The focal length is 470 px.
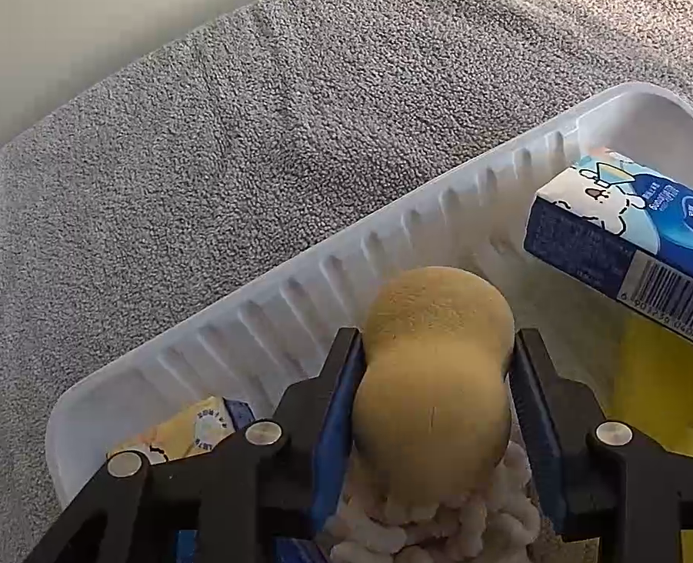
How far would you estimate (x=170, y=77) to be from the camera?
23.8 centimetres

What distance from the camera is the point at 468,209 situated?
15.3cm

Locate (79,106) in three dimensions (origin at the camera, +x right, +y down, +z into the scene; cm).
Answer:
(-16.9, -9.8, 24.5)

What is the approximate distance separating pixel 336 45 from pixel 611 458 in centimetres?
22.7

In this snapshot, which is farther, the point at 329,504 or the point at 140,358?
the point at 140,358

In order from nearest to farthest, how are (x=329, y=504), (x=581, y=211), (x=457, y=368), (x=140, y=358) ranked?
1. (x=329, y=504)
2. (x=457, y=368)
3. (x=581, y=211)
4. (x=140, y=358)

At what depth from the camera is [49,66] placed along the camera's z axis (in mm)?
289

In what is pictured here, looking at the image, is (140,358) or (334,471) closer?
(334,471)

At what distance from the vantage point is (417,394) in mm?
97

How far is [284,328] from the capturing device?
154 millimetres

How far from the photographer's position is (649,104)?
15.1 cm

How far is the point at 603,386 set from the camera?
0.141 m

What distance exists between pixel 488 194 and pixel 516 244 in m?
0.025

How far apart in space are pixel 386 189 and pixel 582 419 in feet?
0.420

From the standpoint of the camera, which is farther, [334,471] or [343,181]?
[343,181]

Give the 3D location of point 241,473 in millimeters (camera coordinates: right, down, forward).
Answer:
(-18, 32, 73)

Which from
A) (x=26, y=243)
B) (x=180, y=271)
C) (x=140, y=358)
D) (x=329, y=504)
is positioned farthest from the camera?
(x=26, y=243)

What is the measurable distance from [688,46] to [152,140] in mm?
299

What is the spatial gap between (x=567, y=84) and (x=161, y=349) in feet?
0.673

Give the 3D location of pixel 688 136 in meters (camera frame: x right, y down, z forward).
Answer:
(0.132, -0.055, 0.144)

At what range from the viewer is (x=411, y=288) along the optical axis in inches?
4.39

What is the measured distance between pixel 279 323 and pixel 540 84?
0.159 meters

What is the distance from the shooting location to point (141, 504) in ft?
0.220
